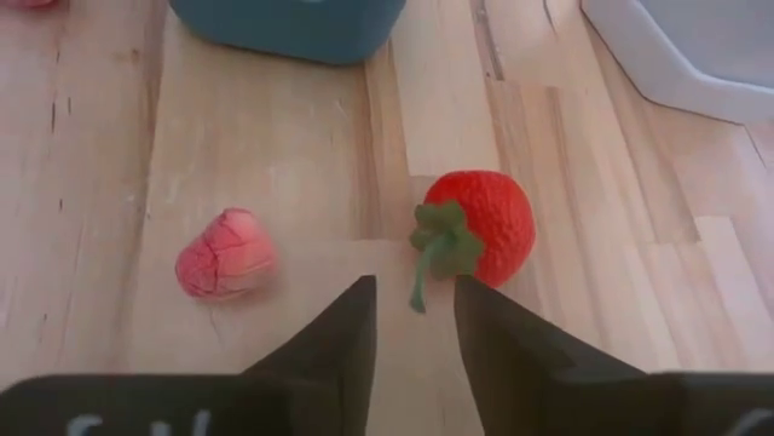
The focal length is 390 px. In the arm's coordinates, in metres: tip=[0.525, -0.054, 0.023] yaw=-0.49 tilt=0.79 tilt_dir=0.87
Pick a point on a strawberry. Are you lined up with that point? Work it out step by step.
Strawberry: pixel (483, 227)
Where the gripper would land if it went straight down: (397, 308)
Offset right in the image ≈ 0.020 m
Offset up in the image ≈ 0.018 m
Image right, in the arm's axes = (cos(yaw), sin(yaw)) = (cos(-0.49), sin(-0.49)) = (0.882, -0.471)
Image up, in the arm's axes = (-sin(yaw), cos(yaw)) = (0.471, 0.882)
Move = offset right × image right + offset up × image up = 0.020 × (0.882, -0.471) + 0.018 × (0.471, 0.882) = (0.026, 0.006) m
Target = tip + move = (0.525, -0.054) + (0.026, 0.006) = (0.551, -0.048) m
Distance to move = √(0.026² + 0.006²) = 0.027 m
Lined up (within 0.02 m)? 0.027 ≥ 0.02, so no
